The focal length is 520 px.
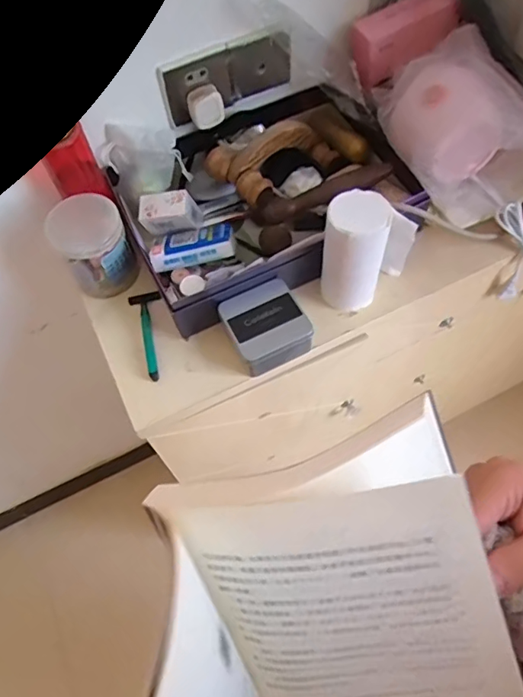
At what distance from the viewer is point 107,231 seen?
0.621 metres

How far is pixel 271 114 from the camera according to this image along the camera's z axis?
3.076 ft

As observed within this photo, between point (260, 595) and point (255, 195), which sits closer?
point (260, 595)

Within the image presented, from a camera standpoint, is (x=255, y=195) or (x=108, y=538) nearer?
(x=255, y=195)

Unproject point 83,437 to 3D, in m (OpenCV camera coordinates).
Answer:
(-0.555, 0.277, 1.628)

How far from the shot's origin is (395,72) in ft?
2.337

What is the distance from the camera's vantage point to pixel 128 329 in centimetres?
65.4

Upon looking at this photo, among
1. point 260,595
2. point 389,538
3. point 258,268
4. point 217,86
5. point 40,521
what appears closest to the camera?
point 389,538

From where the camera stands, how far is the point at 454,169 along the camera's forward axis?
24.24 inches

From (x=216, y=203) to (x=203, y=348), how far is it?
0.223 meters

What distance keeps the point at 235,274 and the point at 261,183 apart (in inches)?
5.05

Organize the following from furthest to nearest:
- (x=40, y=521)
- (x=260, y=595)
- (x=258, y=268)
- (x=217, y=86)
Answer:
(x=40, y=521), (x=217, y=86), (x=258, y=268), (x=260, y=595)

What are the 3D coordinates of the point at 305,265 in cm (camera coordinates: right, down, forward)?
(5.2, -9.7, 61.4)

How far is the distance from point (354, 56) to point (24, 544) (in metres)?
1.592

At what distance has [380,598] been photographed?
219 mm

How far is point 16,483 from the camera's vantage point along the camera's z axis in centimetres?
157.5

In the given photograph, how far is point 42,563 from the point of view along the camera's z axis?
1623 mm

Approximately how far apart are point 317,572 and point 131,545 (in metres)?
1.582

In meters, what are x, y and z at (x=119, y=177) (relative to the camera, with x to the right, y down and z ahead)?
(-0.192, -0.231, 0.703)

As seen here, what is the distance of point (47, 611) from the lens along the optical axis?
164.2 cm

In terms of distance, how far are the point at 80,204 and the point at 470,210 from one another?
49.0cm

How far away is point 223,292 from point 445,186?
29.9cm
